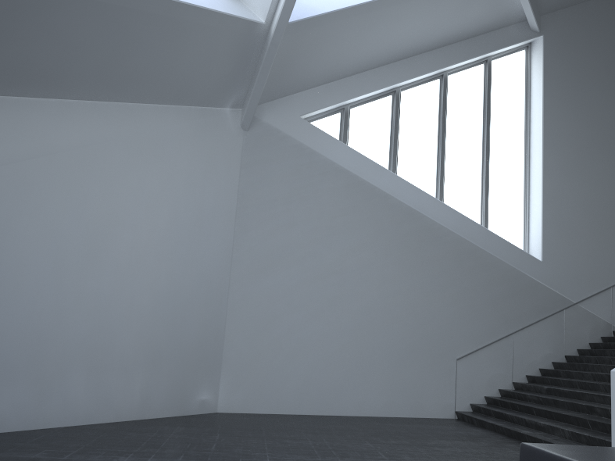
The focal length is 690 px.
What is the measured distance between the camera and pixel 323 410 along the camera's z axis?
14.0 m

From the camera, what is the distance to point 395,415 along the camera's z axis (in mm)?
14547

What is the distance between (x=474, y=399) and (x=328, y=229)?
16.5 feet

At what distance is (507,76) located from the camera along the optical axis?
17.6 m

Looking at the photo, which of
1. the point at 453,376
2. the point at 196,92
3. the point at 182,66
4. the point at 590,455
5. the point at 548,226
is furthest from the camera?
the point at 548,226

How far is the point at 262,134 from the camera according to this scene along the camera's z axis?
14.3 meters

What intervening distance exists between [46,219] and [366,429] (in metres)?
6.23

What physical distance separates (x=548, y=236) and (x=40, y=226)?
11.8 meters

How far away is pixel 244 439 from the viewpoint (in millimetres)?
9730

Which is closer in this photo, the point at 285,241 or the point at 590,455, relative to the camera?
the point at 590,455

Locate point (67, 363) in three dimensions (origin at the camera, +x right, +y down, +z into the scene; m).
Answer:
(-3.38, 1.88, 10.01)

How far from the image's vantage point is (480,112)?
17.1m

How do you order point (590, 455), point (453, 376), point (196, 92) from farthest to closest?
point (453, 376) → point (196, 92) → point (590, 455)

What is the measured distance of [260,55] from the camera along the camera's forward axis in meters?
13.1

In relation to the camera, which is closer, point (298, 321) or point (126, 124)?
point (126, 124)

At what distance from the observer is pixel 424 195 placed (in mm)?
15514

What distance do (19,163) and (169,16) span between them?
10.3 feet

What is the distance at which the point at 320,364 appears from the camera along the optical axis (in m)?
14.1

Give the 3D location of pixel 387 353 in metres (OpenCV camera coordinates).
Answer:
(1.71, 2.60, 14.68)

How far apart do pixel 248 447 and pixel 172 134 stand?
5.67 meters

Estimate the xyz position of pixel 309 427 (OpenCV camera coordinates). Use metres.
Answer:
(0.03, 3.28, 11.63)

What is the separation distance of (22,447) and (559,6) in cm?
1599

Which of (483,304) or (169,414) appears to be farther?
(483,304)
